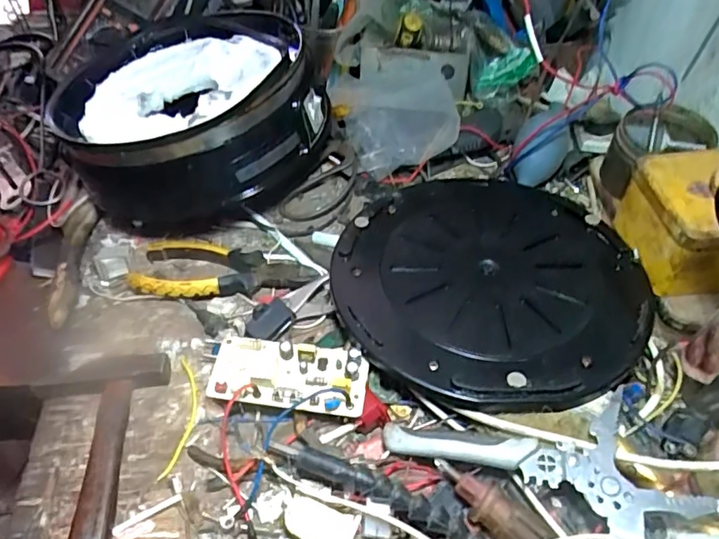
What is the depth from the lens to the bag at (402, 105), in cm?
57.7
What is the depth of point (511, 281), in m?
0.438
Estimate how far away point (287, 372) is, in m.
0.388
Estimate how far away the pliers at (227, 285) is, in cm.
47.9
